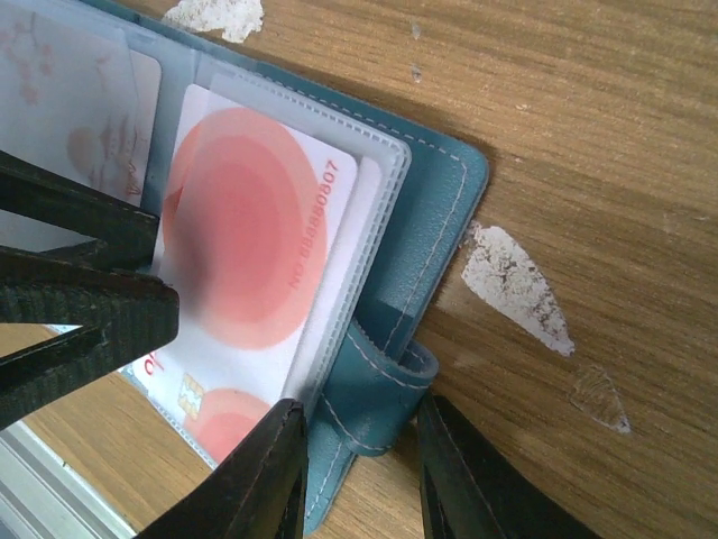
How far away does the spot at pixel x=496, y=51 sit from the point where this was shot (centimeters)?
8.1 centimeters

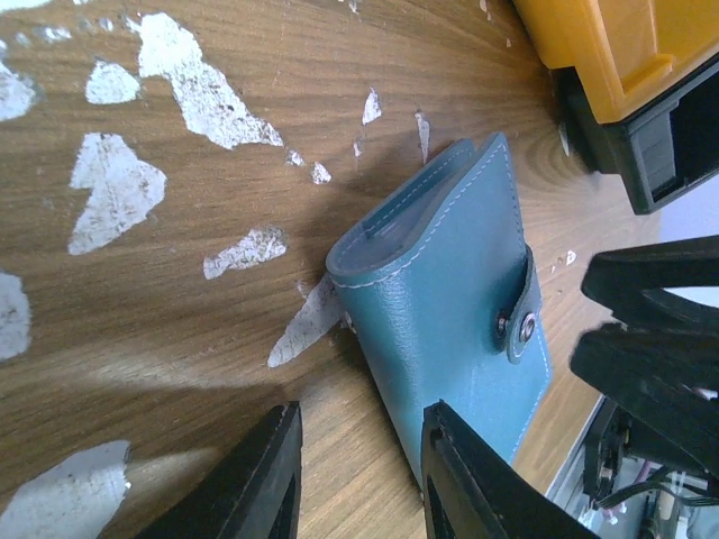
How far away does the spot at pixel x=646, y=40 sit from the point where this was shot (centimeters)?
15.4 centimeters

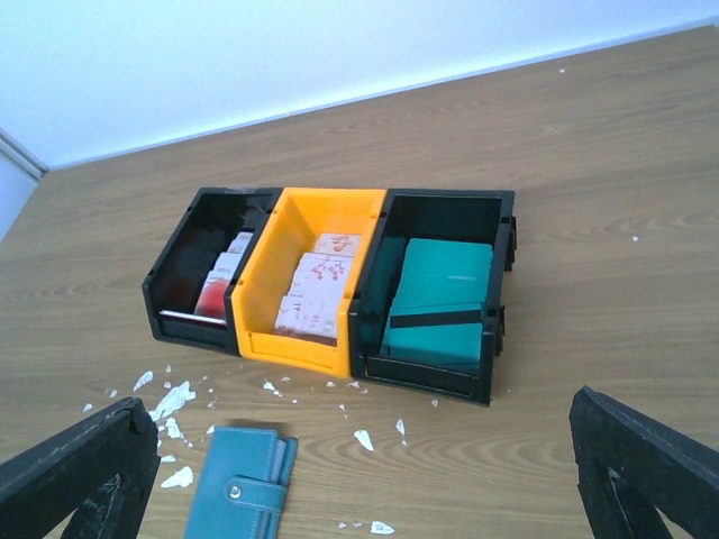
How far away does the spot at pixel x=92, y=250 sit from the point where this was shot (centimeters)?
65.4 centimeters

